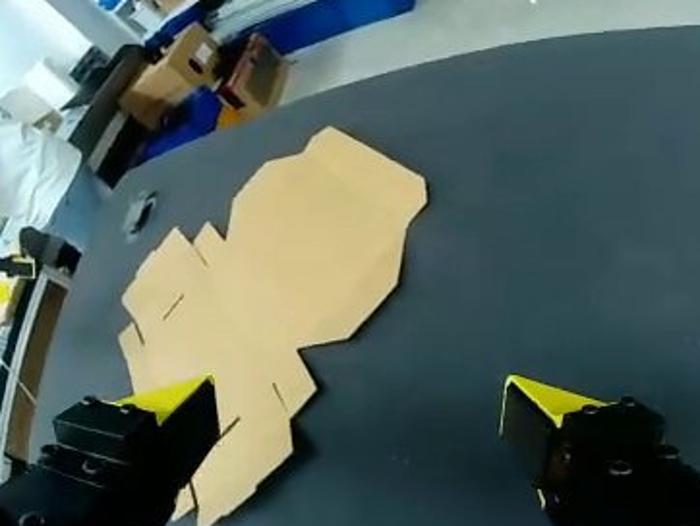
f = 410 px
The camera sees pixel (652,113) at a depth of 25.5 cm.
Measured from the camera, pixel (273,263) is 40.6 cm away.
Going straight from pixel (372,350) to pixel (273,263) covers 15.1 cm.
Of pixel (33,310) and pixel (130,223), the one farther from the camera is pixel (33,310).
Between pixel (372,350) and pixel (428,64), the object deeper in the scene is pixel (428,64).
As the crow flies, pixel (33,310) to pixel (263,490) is 134.4 cm.
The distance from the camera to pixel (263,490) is 29.9 cm.
